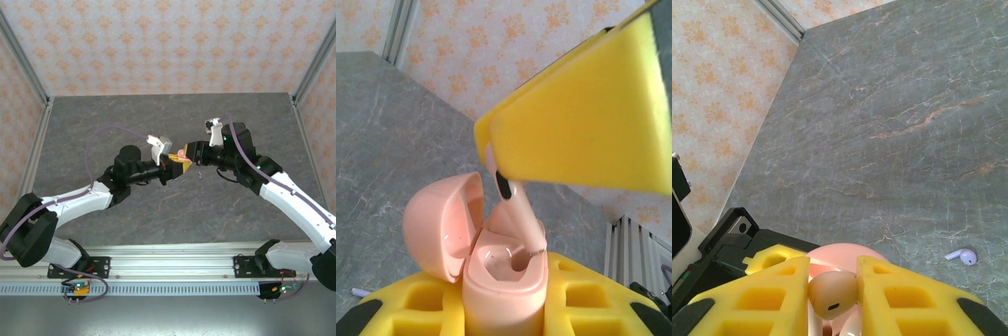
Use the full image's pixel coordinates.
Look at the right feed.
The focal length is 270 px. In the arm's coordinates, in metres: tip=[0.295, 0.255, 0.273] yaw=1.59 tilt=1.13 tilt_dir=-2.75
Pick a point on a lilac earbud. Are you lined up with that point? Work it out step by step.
Lilac earbud: at (962, 256)
Where the gripper would land, going straight down: (835, 268)
Gap right in the image ~ -0.017 m, ignoring height (the point only appears right of the landing spot because of the viewpoint)
Gap up in the image ~ 0.051 m
Image right, in the arm's axes = (cos(yaw), sin(yaw)) = (cos(1.59), sin(1.59)) = (-0.019, 1.000)
Image up, in the arm's axes = (-sin(yaw), cos(yaw)) = (-1.000, -0.019)
Move = gap right * image right + gap up * image up = -0.017 * (-0.019, 1.000) + 0.051 * (-1.000, -0.019) = (-0.051, -0.018) m
Target = tip + move = (0.295, 0.255) + (-0.051, -0.018) = (0.244, 0.237) m
Distance to move = sqrt((-0.051)**2 + (-0.018)**2) = 0.054 m
Lined up (within 0.02 m)? 0.054 >= 0.02, so no
